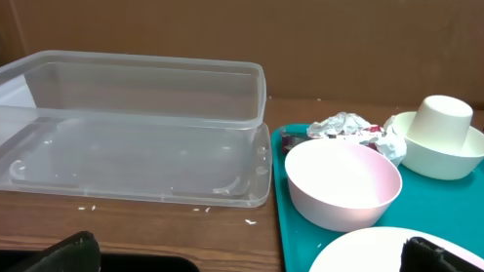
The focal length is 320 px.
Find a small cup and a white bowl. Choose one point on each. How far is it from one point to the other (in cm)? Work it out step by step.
Small cup: pixel (442, 120), depth ≈ 38.2 cm
White bowl: pixel (344, 180), depth ≈ 37.4 cm
Difference across the image ≈ 14.1 cm
Depth difference = 38.2 - 37.4 = 0.8 cm
Straight-line distance = √(difference across the image² + depth difference²) = √(14.1² + 0.8²) = 14.1 cm
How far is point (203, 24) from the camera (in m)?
0.544
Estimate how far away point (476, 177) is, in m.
0.409
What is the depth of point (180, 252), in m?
0.291
